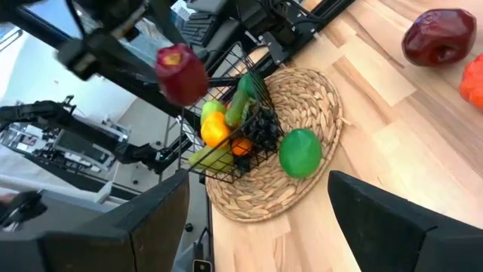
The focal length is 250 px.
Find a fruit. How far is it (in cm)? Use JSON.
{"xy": [300, 147], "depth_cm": 38.6}
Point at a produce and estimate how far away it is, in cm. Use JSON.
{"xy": [438, 41], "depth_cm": 31.0}
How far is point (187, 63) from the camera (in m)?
0.291
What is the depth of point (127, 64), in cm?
29.4
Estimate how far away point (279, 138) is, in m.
0.505
